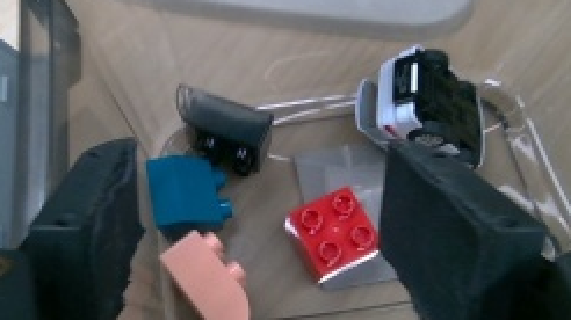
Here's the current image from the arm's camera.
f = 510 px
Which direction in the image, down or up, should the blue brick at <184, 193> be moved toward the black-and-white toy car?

up

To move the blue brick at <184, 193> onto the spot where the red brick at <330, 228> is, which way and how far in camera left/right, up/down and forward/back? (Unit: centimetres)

right: 6.5, down: 1.5, back: 0.2

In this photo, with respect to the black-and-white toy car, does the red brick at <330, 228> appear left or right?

left

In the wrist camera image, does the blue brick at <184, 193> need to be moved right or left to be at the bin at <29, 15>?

left

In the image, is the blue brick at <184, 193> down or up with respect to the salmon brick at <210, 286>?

up

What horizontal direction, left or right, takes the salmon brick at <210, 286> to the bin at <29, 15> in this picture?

left

